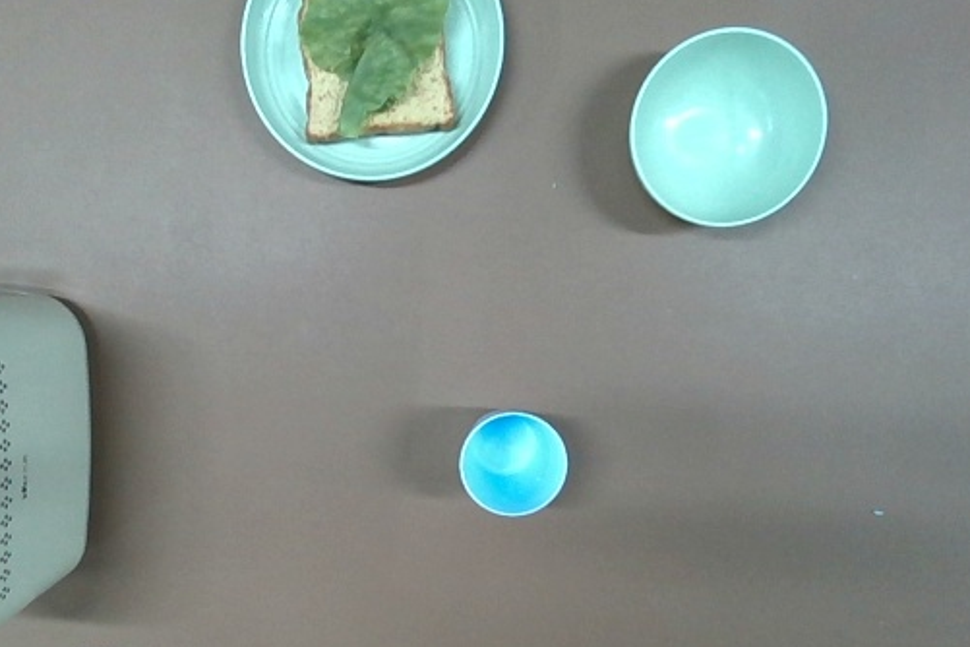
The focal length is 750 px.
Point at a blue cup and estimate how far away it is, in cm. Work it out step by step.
Position in the image: (515, 460)
Edges: (459, 463), (566, 463)
Size in the image = 566 - 459 = 107 px
Actual size ≈ 8.1 cm
Depth = focal length · actual size / size in the image = 750 · 8.1 / 107 = 56.8 cm
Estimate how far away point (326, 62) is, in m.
0.56
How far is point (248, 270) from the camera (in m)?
0.62
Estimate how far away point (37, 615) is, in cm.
68.0
